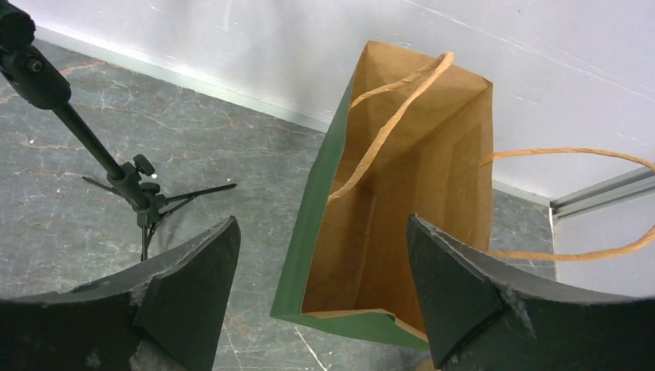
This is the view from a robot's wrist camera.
- Does the bag @ (396,168) lie left or right of the jaws? Format: JSON
- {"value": "right"}
- How far does the hand need to go straight ahead to be even with the bag @ (396,168) (inches)? A rough figure will do. Format: JSON
- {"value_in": 8}
